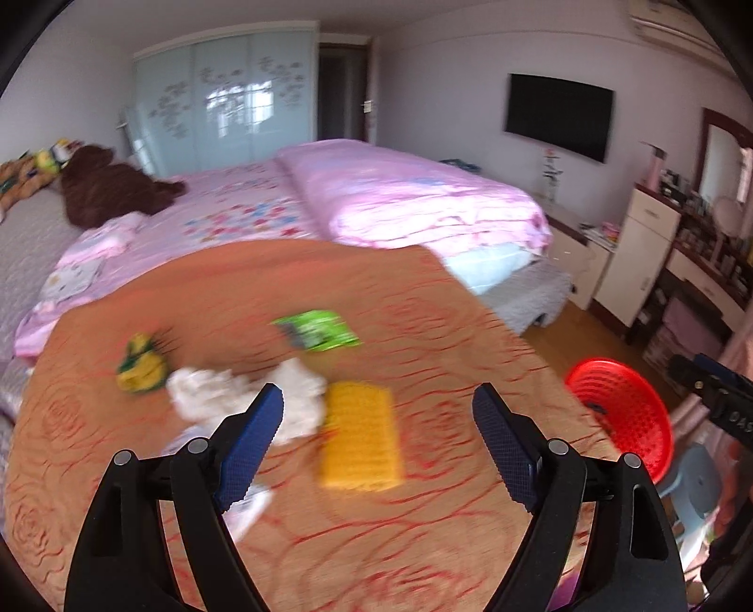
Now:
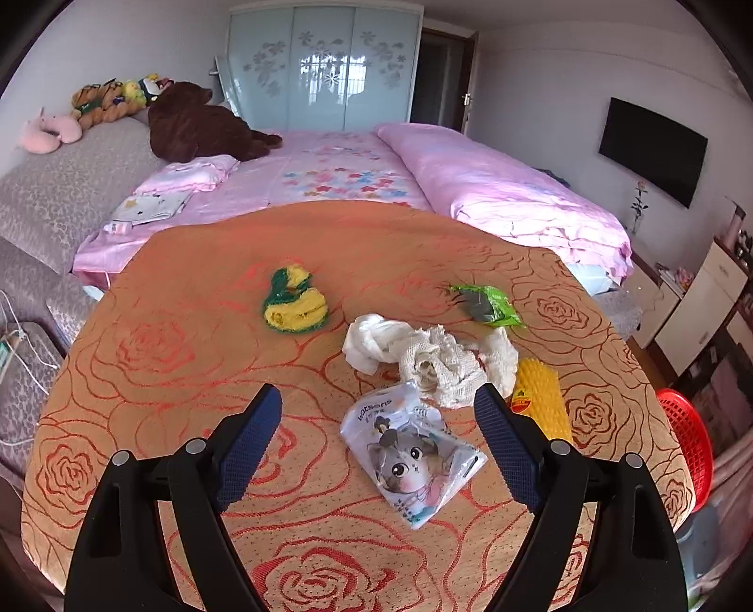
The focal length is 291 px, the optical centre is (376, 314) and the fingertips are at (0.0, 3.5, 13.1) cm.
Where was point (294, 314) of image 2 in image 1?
[140, 376]
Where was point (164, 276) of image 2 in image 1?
[65, 355]
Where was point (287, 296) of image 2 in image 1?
[131, 363]
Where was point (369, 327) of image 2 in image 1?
[179, 380]
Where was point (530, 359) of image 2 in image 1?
[341, 383]
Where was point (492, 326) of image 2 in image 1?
[314, 352]
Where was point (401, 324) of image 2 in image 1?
[207, 371]
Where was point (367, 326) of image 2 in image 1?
[174, 379]
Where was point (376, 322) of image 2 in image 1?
[182, 374]
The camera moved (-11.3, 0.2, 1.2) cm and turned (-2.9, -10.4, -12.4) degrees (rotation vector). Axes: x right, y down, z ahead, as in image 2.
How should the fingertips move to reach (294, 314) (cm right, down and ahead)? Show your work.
Match in image 1: (140, 376)
Lens distortion: too large to triangulate
Depth ≈ 20.6 cm
Right of the camera ≈ -6.0 cm
Down from the camera ≈ 0.0 cm
From the fingertips = (right, down, depth) - fingertips = (-6.0, 0.0, 20.6) - (0.0, 3.5, 13.1) = (-6.0, -3.5, 7.5) cm
Would the fingertips close on that exact spot? no
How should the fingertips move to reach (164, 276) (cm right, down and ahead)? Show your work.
Match in image 1: (65, 355)
Lens distortion: too large to triangulate
Depth ≈ 24.6 cm
Right of the camera ≈ -22.5 cm
Down from the camera ≈ -4.0 cm
From the fingertips = (right, down, depth) - fingertips = (-22.5, -4.0, 24.6) - (0.0, 3.5, 13.1) = (-22.5, -7.5, 11.5) cm
Would the fingertips close on that exact spot? no
